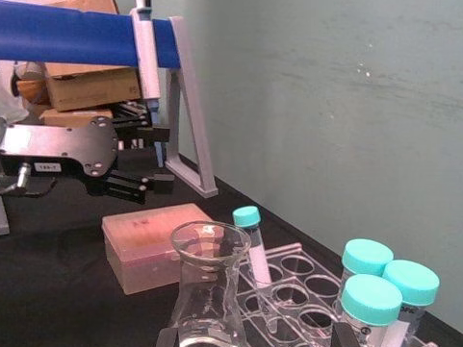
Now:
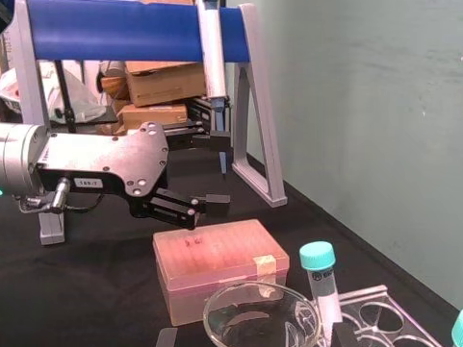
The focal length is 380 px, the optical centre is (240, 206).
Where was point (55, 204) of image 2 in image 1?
[20, 184]
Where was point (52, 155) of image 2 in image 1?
[11, 143]
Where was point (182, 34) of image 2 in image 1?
[118, 40]
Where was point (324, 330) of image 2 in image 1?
[255, 275]
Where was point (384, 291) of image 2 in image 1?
[299, 247]
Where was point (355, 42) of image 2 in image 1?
[272, 54]
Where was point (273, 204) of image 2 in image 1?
[206, 195]
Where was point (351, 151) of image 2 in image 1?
[272, 151]
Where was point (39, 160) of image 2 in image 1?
[1, 147]
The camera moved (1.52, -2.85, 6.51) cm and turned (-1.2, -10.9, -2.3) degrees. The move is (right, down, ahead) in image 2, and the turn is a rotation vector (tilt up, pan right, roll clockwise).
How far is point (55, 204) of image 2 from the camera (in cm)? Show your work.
Same point in image 1: (20, 184)
Lens distortion: small
Corrected for the turn = (20, 184) rotated by (1.2, 10.9, 2.3) degrees = (109, 171)
Parallax in x = 109 − 55 = 54 px
Pixels from centre = 109 − 240 = -131 px
Depth = (focal length × move right − pixels from centre × move ahead) ÷ parallax = (380 × 1.52 − (-131) × 6.51) ÷ 54 = (577.6 − (-852.81)) ÷ 54 = 1430.41 ÷ 54 = 26.5 cm
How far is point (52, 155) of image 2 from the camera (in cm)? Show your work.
Same point in image 1: (11, 143)
Lens distortion: small
Corrected for the turn = (11, 143) rotated by (1.2, 10.9, 2.3) degrees = (102, 134)
Parallax in x = 102 − 52 = 50 px
Pixels from centre = 102 − 240 = -138 px
Depth = (focal length × move right − pixels from centre × move ahead) ÷ parallax = (380 × 1.52 − (-138) × 6.51) ÷ 50 = (577.6 − (-898.38)) ÷ 50 = 1475.98 ÷ 50 = 29.5 cm
